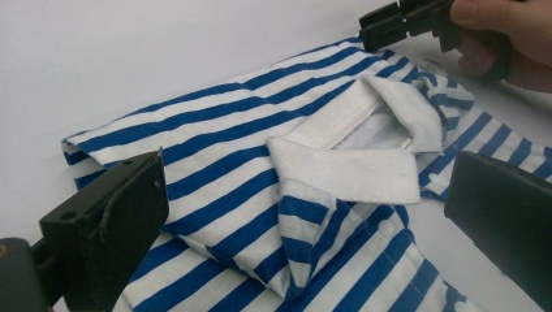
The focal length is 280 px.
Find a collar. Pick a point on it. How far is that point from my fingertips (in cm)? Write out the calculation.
Where the fingertips would meet: pixel (301, 161), depth ≈ 11.2 cm
Collar: pixel (352, 170), depth ≈ 17.3 cm
Ahead = object depth − fingertip depth = 17.3 − 11.2 = 6.1 cm
Right of the fingertips ≈ 3.7 cm
Down from the fingertips ≈ 0.7 cm
Straight-line distance = √(ahead² + right² + down²) = √(6.1² + 3.7² + 0.7²) = 7.2 cm
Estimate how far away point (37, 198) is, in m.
0.143
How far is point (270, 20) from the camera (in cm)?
31.5
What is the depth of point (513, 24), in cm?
23.2
